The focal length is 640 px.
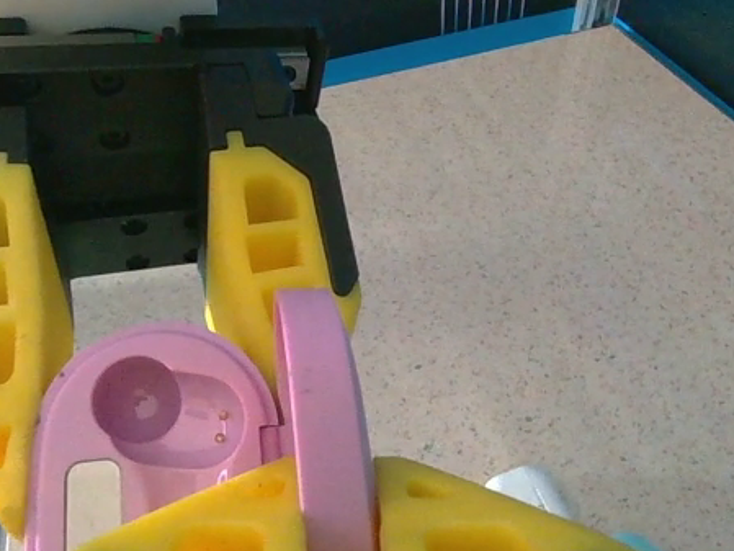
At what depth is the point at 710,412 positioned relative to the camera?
0.446m

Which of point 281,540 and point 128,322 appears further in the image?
point 128,322

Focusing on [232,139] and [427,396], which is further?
[427,396]

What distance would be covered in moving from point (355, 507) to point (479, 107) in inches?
26.42

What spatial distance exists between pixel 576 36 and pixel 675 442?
1.778ft

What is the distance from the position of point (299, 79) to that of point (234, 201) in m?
0.047

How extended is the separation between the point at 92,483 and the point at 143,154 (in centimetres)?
7.8

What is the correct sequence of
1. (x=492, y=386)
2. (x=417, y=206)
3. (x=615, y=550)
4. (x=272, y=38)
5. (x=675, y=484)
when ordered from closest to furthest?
1. (x=615, y=550)
2. (x=272, y=38)
3. (x=675, y=484)
4. (x=492, y=386)
5. (x=417, y=206)

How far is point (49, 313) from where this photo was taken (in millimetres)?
112

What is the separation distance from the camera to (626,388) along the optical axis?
0.461 metres

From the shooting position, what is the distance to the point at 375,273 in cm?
54.4

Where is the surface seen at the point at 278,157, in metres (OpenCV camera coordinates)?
(-0.018, -0.024, 0.130)

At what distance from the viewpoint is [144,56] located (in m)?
0.131

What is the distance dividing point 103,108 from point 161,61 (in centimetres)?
1.6

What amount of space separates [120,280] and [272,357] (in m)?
0.479

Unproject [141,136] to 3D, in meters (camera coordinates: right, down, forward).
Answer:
(-0.052, -0.032, 0.143)

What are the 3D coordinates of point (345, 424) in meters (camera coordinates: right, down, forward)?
(-0.003, 0.018, 0.078)

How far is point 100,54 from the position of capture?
129 millimetres

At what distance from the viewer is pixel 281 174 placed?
12.8 cm

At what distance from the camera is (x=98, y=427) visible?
100mm

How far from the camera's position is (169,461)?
4.08 inches

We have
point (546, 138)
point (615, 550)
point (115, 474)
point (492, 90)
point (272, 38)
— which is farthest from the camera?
point (492, 90)

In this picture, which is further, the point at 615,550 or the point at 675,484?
the point at 675,484
